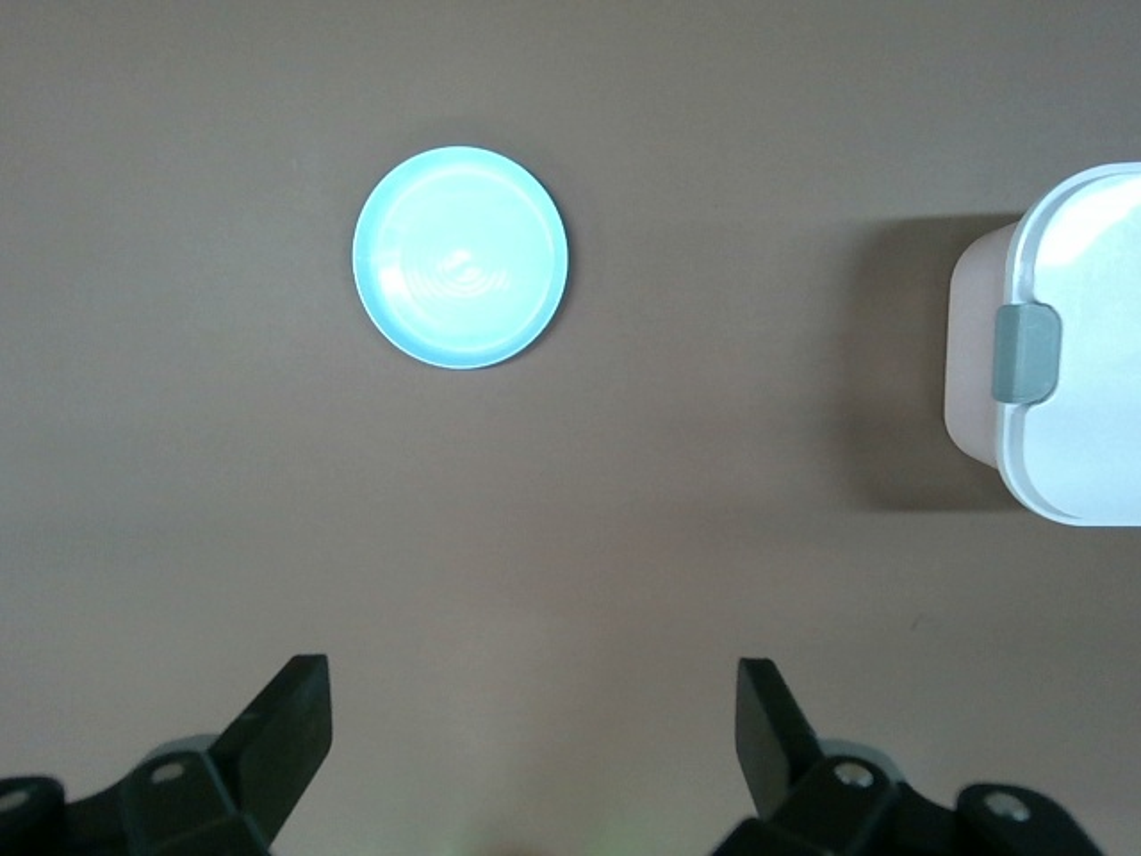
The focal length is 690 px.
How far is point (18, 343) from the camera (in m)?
0.630
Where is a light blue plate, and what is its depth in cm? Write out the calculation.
Pixel: (460, 236)
Edge pixels: (460, 147), (460, 368)
Size in the image = 368 − 147 = 221 px
Actual size ≈ 18.5 cm
Distance from the camera = focal length × actual size ÷ size in the image = 690 × 18.5 ÷ 221 = 57.8 cm
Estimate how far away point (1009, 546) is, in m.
0.621
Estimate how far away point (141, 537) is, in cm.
65.3
